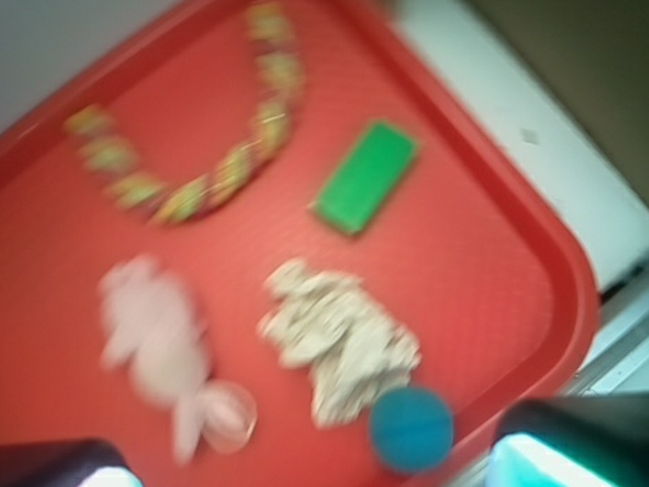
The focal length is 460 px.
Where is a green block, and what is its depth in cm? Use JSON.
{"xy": [348, 202], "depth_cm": 24.5}
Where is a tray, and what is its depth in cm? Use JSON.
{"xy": [6, 251], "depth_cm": 26.4}
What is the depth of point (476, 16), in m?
0.275
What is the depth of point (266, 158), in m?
0.257
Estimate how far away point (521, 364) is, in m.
0.246
